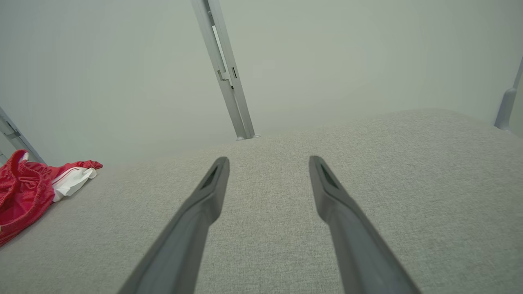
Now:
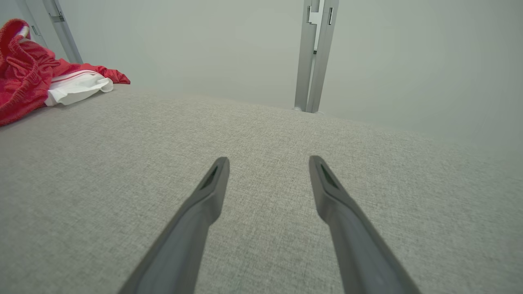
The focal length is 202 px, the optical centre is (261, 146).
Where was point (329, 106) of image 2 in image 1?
[260, 128]
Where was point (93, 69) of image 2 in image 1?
[75, 165]
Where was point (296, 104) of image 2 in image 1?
[238, 135]
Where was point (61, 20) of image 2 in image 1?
[17, 135]
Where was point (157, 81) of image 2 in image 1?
[121, 156]
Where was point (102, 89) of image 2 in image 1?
[89, 176]
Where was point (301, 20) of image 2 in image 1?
[217, 80]
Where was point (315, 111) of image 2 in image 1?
[253, 135]
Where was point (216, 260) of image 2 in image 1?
hidden
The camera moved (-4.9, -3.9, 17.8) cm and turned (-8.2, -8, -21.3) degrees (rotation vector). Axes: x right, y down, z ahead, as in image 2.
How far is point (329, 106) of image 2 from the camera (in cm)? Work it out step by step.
In image 1: (260, 128)
Lens distortion: small
Corrected for the turn = (260, 128) rotated by (8.2, 8, 21.3) degrees = (300, 105)
Disparity in x = 300 − 329 = -29 px
Pixels from centre = 300 − 261 = 39 px
Depth = (focal length × move right − pixels from centre × move ahead) / disparity = (202 × (-4.9) − 39 × 17.8) / (-29) = (-989.8 − 694.2) / (-29) = -1684 / (-29) = 58.1 cm
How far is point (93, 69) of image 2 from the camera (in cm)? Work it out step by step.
In image 1: (75, 165)
Lens distortion: too large to triangulate
Depth by eye ≈ 42.3 cm
